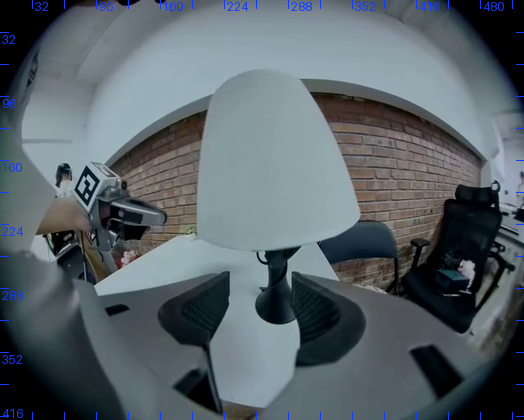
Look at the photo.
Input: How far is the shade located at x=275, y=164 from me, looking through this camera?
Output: 9 centimetres.
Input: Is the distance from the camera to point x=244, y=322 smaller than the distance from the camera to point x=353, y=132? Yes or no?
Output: Yes.
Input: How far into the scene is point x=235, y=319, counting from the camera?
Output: 19 centimetres.
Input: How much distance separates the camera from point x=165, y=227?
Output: 72 centimetres.
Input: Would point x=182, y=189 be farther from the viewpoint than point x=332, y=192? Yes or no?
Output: Yes.
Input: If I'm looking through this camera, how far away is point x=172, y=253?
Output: 48 centimetres.
